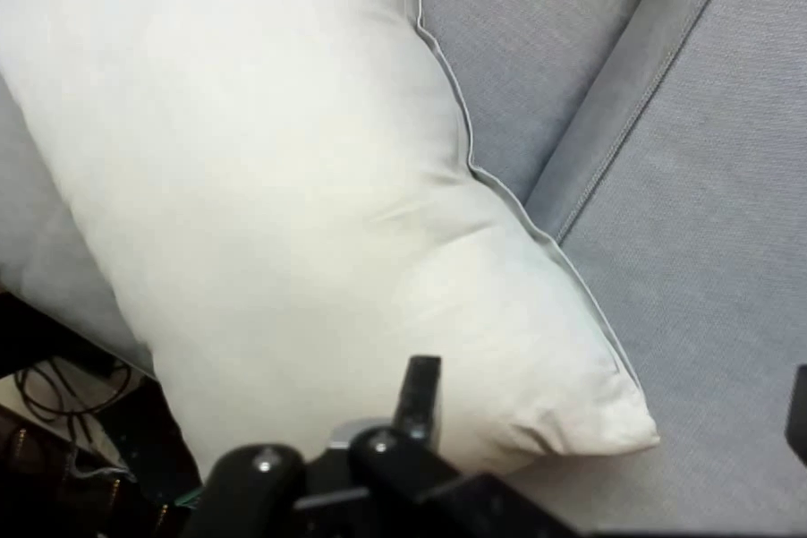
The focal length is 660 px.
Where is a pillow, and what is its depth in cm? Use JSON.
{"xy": [316, 251], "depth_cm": 29.5}
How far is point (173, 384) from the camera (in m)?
0.343
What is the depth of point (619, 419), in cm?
31.0
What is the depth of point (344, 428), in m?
0.295
